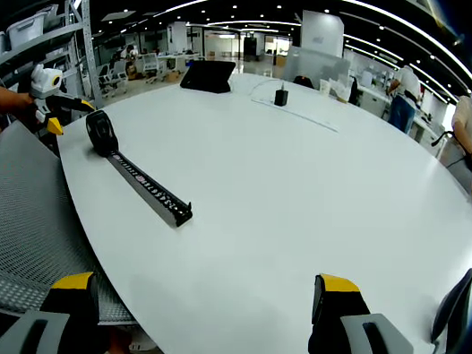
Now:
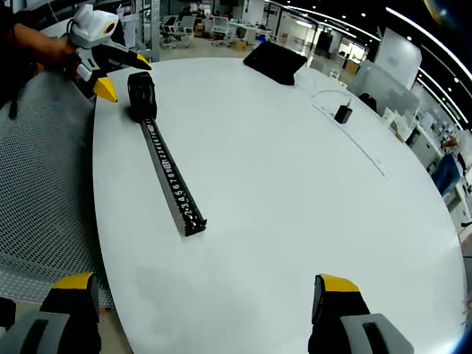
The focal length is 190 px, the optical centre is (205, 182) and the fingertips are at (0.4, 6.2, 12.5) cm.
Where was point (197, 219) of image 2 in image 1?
[182, 207]
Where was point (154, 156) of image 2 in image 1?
[126, 175]
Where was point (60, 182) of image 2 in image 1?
[45, 212]
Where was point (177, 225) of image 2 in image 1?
[165, 219]
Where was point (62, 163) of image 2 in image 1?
[43, 197]
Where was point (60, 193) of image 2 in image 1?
[47, 222]
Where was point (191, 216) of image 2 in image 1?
[176, 207]
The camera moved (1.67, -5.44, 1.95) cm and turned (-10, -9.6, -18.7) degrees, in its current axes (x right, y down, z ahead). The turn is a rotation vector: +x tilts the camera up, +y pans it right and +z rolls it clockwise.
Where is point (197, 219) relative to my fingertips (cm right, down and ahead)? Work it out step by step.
In image 1: (182, 207)
Lens distortion: small
With the camera's turn undone = (182, 207) rotated by (10, 9.6, 18.7) degrees = (212, 171)
Disparity in y = 171 − 219 = -48 px
Pixels from centre = 171 − 182 = -11 px
Depth = (focal length × move down − pixels from centre × move ahead) ÷ disparity = (190 × (-5.44) − (-11) × 1.95) ÷ (-48) = (-1033.6 − (-21.45)) ÷ (-48) = -1012.15 ÷ (-48) = 21.1 cm
Right of the camera = (x − centre x) × depth ÷ focal length = (197 − 205) × 21.1 ÷ 190 = -0.9 cm
Down from the camera = (y − centre y) × depth ÷ focal length = (219 − 182) × 21.1 ÷ 190 = 4.1 cm
From the fingertips = (right, down, depth) − fingertips = (-0.9, 4.1, 21.1) − (0.4, 6.2, 12.5) = (-1.3, -2.1, 8.6) cm
Would closing now pinch that exact spot? no
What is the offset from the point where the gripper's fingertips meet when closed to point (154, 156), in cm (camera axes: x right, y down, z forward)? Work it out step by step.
In image 1: (126, 175)
Lens distortion: small
With the camera's turn undone = (126, 175) rotated by (10, 9.6, 18.7) degrees = (170, 123)
Disparity in y = 123 − 156 = -33 px
Pixels from centre = 123 − 182 = -59 px
Depth = (focal length × move down − pixels from centre × move ahead) ÷ disparity = (190 × (-5.44) − (-59) × 1.95) ÷ (-33) = (-1033.6 − (-115.05)) ÷ (-33) = -918.55 ÷ (-33) = 27.8 cm
Right of the camera ≈ -7.8 cm
Down from the camera ≈ -3.9 cm
From the fingertips = (right, down, depth) − fingertips = (-7.8, -3.9, 27.8) − (0.4, 6.2, 12.5) = (-8.2, -10.1, 15.3) cm
Would closing now pinch that exact spot? no
